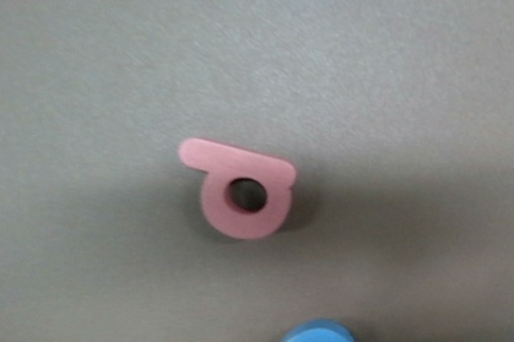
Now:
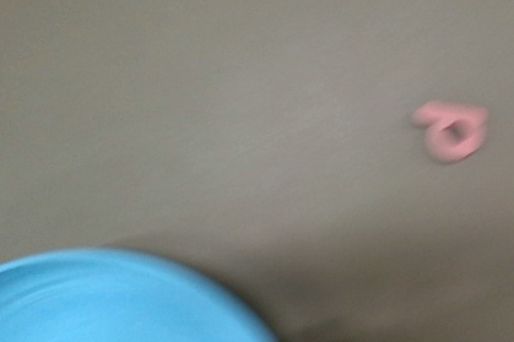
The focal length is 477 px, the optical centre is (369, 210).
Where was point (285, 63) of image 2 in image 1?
out of view
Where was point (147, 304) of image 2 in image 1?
out of view
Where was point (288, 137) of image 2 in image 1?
out of view
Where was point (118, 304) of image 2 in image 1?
out of view
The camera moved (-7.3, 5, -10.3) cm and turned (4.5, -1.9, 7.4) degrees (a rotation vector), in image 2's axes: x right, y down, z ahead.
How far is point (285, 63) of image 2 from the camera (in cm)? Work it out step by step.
Same point in image 1: out of view, so can't triangulate
Depth by eye ≈ 23.7 cm
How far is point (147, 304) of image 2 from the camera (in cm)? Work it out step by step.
Same point in image 1: out of view, so can't triangulate
Depth by eye ≈ 22.9 cm
